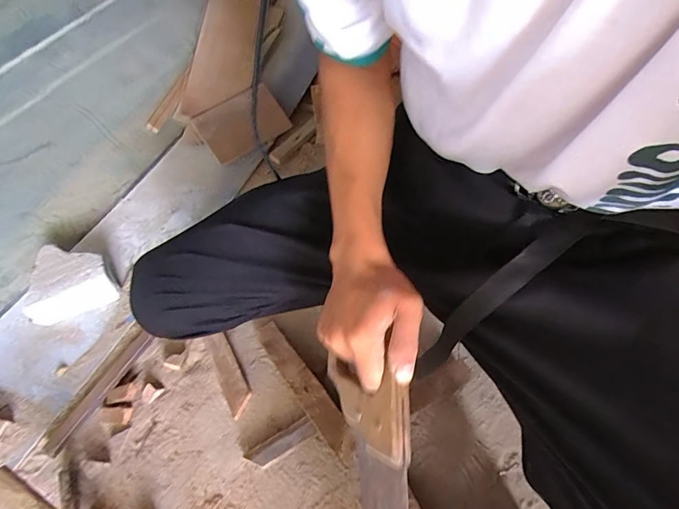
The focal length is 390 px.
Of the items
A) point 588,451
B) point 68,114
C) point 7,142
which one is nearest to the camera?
point 588,451

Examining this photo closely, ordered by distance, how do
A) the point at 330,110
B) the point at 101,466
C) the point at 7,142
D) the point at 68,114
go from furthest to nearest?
the point at 68,114 > the point at 7,142 > the point at 101,466 > the point at 330,110

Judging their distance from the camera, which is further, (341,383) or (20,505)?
(20,505)

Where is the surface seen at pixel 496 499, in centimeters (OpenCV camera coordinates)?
(21.6, 33.8, 53.8)

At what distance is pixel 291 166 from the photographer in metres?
0.937

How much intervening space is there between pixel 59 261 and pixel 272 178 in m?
0.453

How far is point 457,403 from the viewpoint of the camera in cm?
61.2

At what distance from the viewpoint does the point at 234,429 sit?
23.37 inches

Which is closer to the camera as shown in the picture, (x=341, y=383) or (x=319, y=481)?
(x=341, y=383)

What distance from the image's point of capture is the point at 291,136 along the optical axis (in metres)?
0.985

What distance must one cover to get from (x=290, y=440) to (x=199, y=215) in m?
0.513

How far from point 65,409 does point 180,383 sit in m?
0.172

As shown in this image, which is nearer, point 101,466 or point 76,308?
point 101,466

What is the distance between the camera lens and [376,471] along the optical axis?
1.029 ft

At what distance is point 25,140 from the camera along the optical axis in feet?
2.501

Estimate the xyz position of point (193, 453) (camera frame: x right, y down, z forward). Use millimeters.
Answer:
(-216, 293, 577)

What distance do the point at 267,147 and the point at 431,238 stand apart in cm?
65.3

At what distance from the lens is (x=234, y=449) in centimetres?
57.9

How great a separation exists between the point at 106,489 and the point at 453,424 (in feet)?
1.662

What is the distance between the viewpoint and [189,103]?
0.957m

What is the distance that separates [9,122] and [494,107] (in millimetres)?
888

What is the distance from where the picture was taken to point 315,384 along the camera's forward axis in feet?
1.963

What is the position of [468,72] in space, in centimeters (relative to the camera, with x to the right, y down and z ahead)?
(8.7, -12.2, 26.2)
